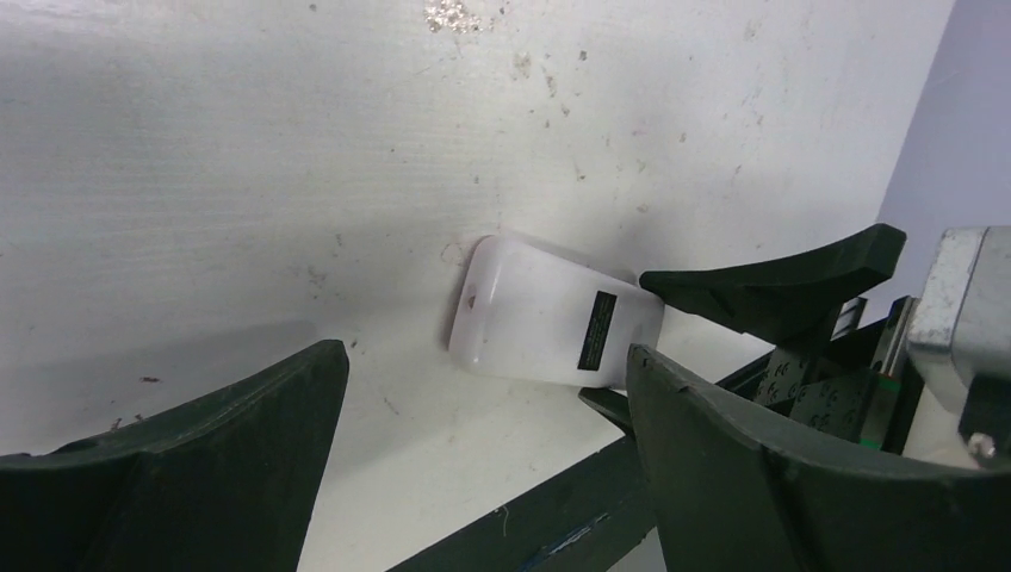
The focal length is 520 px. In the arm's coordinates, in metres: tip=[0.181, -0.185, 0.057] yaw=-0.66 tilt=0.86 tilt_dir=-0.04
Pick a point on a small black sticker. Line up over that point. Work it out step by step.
Small black sticker: pixel (601, 315)
Going straight down, the gripper lands at: (391, 296)
Offset right in the picture ≈ 0.096 m
Offset up in the picture ≈ -0.033 m
Picture right, in the arm's axes = (cos(yaw), sin(yaw)) = (cos(-0.66), sin(-0.66)) = (0.790, -0.613)
Picture up, in the arm's axes = (-sin(yaw), cos(yaw)) = (0.613, 0.790)
Move = offset right × picture right + offset up × picture up = 0.096 × (0.790, -0.613) + (-0.033) × (0.613, 0.790) = (0.056, -0.085) m
Goal = tip + move = (0.181, -0.185) + (0.056, -0.085) = (0.237, -0.270) m
Length of the move = √(0.056² + (-0.085)²) = 0.102 m
Lined up to begin with (within 0.02 m)? 0.102 ≥ 0.02, so no
